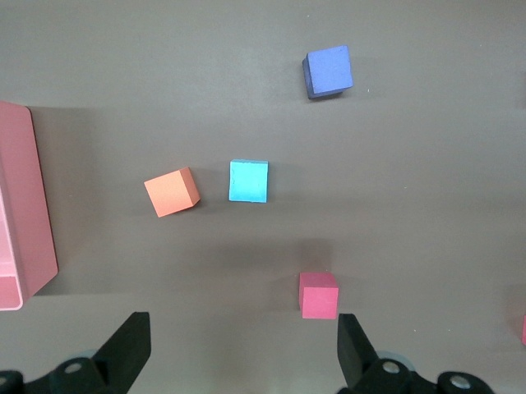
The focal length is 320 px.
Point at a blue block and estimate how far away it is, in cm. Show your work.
Pixel: (327, 71)
Endpoints: (304, 76), (350, 68)
Size in pixels = √((350 - 304)² + (76 - 68)²) = 47 px
Actual size ≈ 6.9 cm
Depth = focal length × actual size / size in pixels = 320 × 6.9 / 47 = 47.0 cm
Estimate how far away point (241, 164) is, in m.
0.487
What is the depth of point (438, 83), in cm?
52.1
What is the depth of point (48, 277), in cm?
55.4
